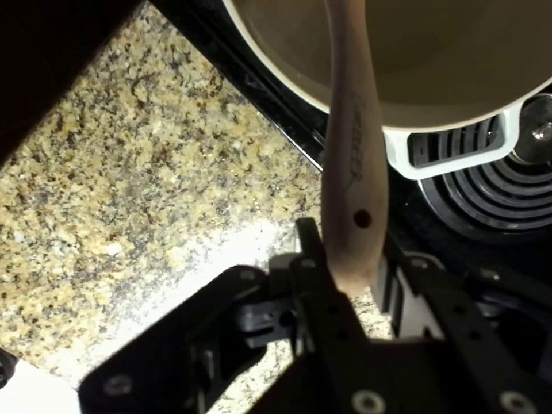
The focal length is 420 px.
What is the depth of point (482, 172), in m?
0.387
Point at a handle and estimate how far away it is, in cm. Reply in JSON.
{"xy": [500, 148], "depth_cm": 26.6}
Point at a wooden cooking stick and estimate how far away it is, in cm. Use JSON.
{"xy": [354, 200], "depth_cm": 14.4}
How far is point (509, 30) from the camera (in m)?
0.298
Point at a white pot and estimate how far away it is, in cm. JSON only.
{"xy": [469, 55], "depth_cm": 30.8}
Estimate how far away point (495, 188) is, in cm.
39.5
